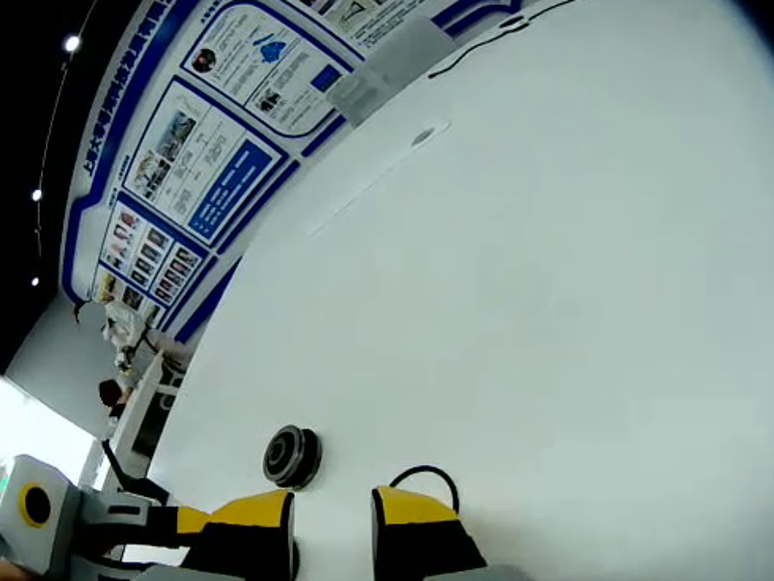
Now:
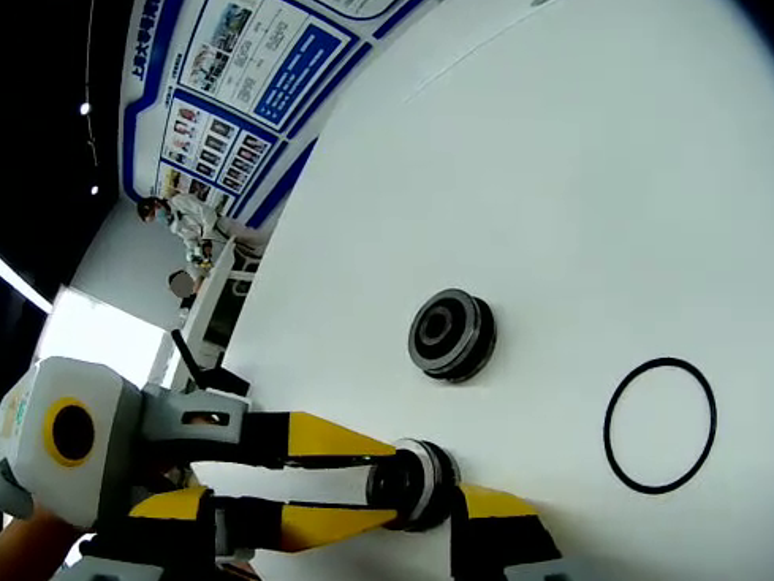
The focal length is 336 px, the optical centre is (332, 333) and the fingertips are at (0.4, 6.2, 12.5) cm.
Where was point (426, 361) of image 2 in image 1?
[271, 475]
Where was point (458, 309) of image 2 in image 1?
[290, 439]
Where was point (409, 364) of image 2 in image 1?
[264, 477]
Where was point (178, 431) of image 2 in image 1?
[105, 518]
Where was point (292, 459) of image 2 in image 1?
[182, 537]
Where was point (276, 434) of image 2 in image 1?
[169, 520]
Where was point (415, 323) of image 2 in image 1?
[267, 450]
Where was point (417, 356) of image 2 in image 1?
[267, 472]
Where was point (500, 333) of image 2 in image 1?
[324, 453]
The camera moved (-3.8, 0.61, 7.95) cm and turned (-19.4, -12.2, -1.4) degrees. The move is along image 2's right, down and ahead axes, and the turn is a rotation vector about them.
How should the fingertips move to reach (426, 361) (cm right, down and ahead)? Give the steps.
Match in image 1: (271, 475)
Lens distortion: too large to triangulate
Depth: about 14.9 cm
Right of the camera = (x - centre x) * depth / focal length = (426 - 332) * 14.9 / 336 = 4.2 cm
Down from the camera = (y - centre y) * depth / focal length = (361 - 333) * 14.9 / 336 = 1.2 cm
From the fingertips = (right, down, depth) - fingertips = (4.2, 1.2, 14.9) - (0.4, 6.2, 12.5) = (3.8, -5.0, 2.4) cm
Between the fingers? no
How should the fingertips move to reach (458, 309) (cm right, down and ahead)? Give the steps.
Match in image 1: (290, 439)
Lens distortion: too large to triangulate
Depth: about 14.4 cm
Right of the camera: about 5.7 cm
Down from the camera: about -1.1 cm
From the fingertips = (right, down, depth) - fingertips = (5.7, -1.1, 14.4) - (0.4, 6.2, 12.5) = (5.3, -7.3, 1.9) cm
Between the fingers? no
